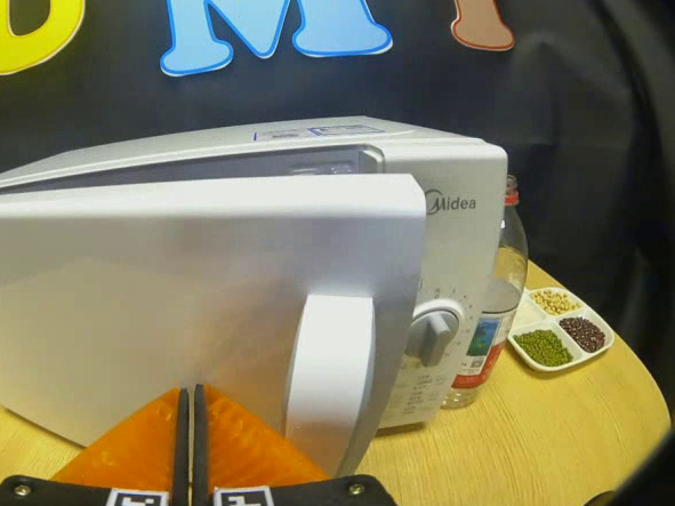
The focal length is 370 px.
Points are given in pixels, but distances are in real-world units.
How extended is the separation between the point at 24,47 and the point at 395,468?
0.824m

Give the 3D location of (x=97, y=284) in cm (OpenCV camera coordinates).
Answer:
(-9.1, 1.5, 12.2)

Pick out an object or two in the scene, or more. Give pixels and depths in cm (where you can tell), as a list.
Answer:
- white microwave door [161,308]: 12.5 cm
- round light wooden table [549,457]

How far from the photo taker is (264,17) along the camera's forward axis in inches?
17.41

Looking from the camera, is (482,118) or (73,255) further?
(482,118)

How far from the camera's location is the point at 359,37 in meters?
0.470

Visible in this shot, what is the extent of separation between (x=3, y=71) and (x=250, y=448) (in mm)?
737

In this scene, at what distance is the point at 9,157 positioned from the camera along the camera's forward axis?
447mm

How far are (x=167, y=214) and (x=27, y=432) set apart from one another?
1.032 ft

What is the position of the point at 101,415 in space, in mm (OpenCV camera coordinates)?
(-130, 116, 172)

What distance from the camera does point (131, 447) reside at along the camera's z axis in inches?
3.31

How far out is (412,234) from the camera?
0.113m

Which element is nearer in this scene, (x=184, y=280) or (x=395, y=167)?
(x=184, y=280)

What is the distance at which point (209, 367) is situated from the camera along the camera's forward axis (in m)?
0.138

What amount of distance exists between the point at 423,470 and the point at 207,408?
21.6 cm

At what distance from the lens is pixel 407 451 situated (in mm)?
261

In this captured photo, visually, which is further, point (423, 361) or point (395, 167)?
point (423, 361)

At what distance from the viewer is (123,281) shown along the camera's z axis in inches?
4.74
